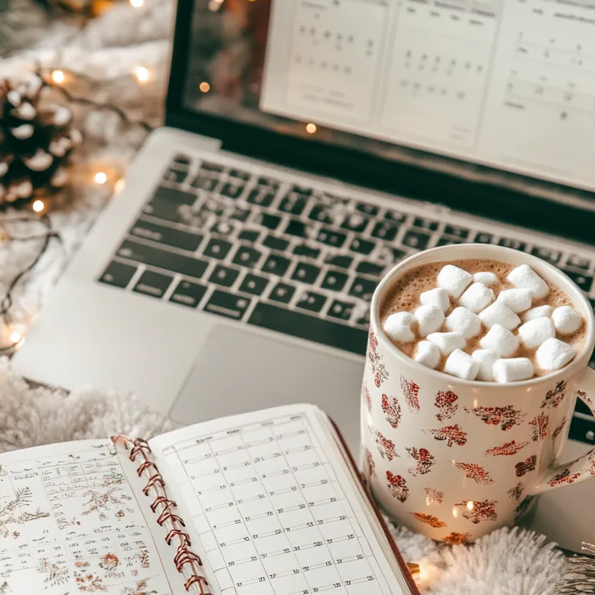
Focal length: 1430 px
the calendar grid page at 285,537 distance from viewpoint: 61.6cm.
the planner page at 70,581 distance from viewpoint: 59.7cm.
the white ceramic mug distance from viewpoint: 58.4cm.
the hot chocolate distance from viewpoint: 59.9cm.
